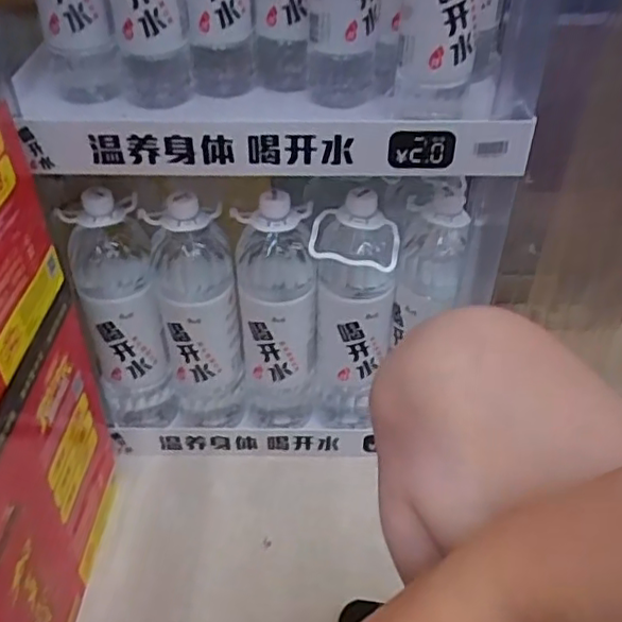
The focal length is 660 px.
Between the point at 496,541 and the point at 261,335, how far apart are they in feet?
1.521

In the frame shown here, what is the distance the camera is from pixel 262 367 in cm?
79.2

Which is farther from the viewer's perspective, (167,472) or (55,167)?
(167,472)

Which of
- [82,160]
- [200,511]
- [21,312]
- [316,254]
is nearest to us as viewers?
[21,312]

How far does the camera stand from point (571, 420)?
1.223 feet

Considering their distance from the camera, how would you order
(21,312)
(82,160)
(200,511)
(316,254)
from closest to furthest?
(21,312) → (82,160) → (316,254) → (200,511)

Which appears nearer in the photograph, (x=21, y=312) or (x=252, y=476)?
(x=21, y=312)

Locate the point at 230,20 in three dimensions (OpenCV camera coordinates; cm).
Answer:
(-7.8, -28.1, 64.3)

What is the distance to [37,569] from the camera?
1.941 ft

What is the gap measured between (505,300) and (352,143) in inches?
23.07

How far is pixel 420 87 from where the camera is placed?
0.579 m

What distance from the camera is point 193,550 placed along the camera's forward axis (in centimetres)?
76.1

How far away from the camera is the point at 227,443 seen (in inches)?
34.03

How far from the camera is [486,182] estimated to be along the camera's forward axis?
0.656 m

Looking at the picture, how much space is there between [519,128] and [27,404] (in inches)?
18.96

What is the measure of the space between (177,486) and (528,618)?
605mm

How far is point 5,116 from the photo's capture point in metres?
0.518

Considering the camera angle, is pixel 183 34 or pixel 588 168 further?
pixel 588 168

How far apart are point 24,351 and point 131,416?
338 millimetres

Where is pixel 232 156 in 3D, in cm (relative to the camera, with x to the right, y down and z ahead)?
(-7.0, -13.8, 59.5)

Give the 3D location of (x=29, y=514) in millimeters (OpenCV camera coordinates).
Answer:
(-243, 175, 571)

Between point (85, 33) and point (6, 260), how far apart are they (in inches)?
9.53

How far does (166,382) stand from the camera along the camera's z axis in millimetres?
846
